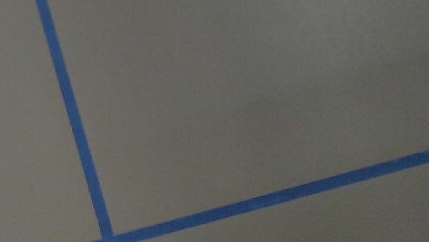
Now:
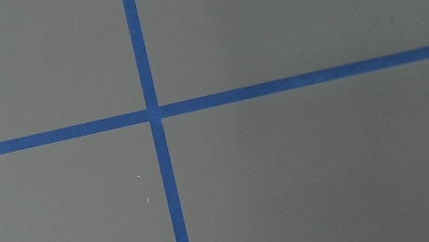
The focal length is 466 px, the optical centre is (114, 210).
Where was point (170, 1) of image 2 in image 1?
[122, 131]
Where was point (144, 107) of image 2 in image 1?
[100, 237]
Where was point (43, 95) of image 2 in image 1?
[0, 229]
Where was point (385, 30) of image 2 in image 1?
[341, 148]
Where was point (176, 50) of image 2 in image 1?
[130, 178]
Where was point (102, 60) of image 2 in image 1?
[57, 192]
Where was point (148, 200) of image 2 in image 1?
out of view
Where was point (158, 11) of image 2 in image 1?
[111, 141]
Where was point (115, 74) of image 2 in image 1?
[70, 205]
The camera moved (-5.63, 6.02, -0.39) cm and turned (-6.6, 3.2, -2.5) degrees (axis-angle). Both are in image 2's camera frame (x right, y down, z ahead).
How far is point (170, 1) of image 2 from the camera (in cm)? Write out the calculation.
In image 1: (122, 131)
Lens distortion: small
Without the rotation = (122, 131) rotated by (6.6, -3.2, 2.5) degrees = (101, 74)
Shift in y = 74 − 1 = 73 px
Pixels from centre = 74 − 210 = -136 px
Depth = (focal length × move down − pixels from centre × move ahead) / shift = (466 × 6.02 − (-136) × (-0.39)) / 73 = (2805.32 − 53.04) / 73 = 2752.28 / 73 = 37.7 cm
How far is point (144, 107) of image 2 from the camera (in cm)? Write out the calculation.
In image 1: (100, 237)
Lens distortion: small
Without the rotation = (100, 237) rotated by (6.6, -3.2, 2.5) degrees = (74, 182)
Shift in y = 182 − 107 = 75 px
Pixels from centre = 182 − 210 = -28 px
Depth = (focal length × move down − pixels from centre × move ahead) / shift = (466 × 6.02 − (-28) × (-0.39)) / 75 = (2805.32 − 10.92) / 75 = 2794.4 / 75 = 37.3 cm
